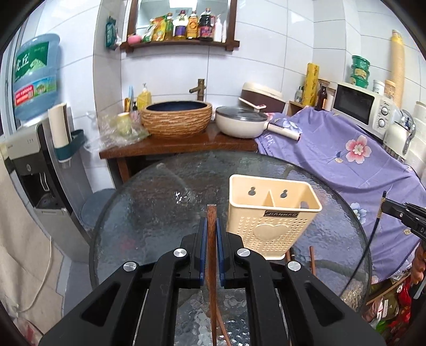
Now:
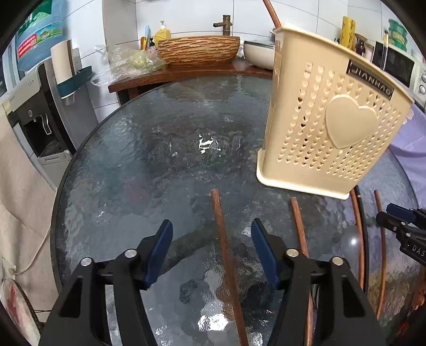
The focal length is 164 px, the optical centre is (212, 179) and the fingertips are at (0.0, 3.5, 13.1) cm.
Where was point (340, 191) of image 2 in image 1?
[276, 255]
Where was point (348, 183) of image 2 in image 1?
[279, 252]
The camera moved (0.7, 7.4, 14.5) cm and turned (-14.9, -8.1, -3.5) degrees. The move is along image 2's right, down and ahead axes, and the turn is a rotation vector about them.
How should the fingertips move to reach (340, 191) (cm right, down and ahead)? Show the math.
In image 1: (276, 255)
Lens distortion: too large to triangulate
Estimated depth ≈ 15.6 cm
Right of the camera ≈ 15.8 cm
Down from the camera ≈ 1.5 cm
From the fingertips = (right, down, depth) − fingertips = (15.8, 1.5, 15.6) − (0.0, 3.5, 13.1) = (15.8, -2.0, 2.5) cm
Between the fingers? no
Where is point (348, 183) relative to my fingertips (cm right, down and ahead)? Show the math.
In image 1: (279, 252)
Lens distortion: too large to triangulate
Estimated depth ≈ 14.3 cm
Right of the camera ≈ 16.0 cm
Down from the camera ≈ 0.5 cm
From the fingertips = (right, down, depth) − fingertips = (16.0, 0.5, 14.3) − (0.0, 3.5, 13.1) = (16.0, -3.0, 1.2) cm
Between the fingers? no
